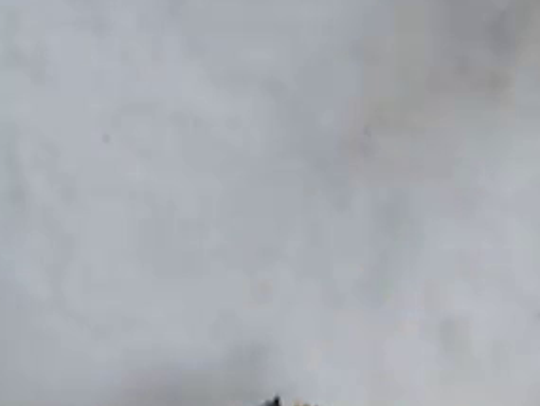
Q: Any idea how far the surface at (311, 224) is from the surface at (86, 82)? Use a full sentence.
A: Taking depth into account, the surface at (311, 224) and the surface at (86, 82) are 5.1 cm apart.
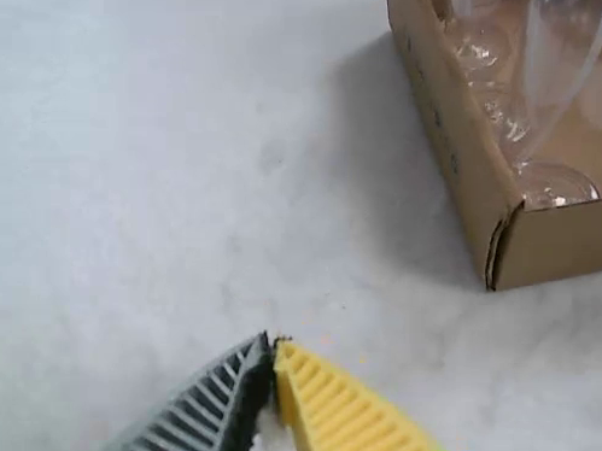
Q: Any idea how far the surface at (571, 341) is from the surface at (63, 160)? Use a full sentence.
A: Taking depth into account, the surface at (571, 341) and the surface at (63, 160) are 22.7 cm apart.
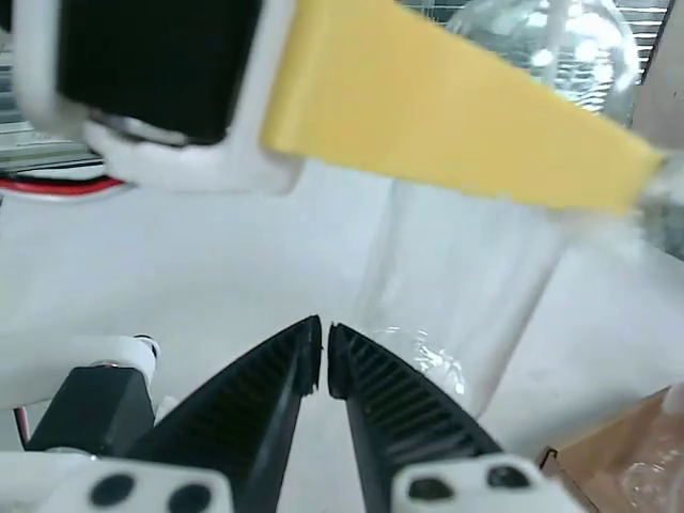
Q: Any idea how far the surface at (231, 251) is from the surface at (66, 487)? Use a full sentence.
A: Taking depth into account, the surface at (231, 251) and the surface at (66, 487) are 38.2 cm apart.
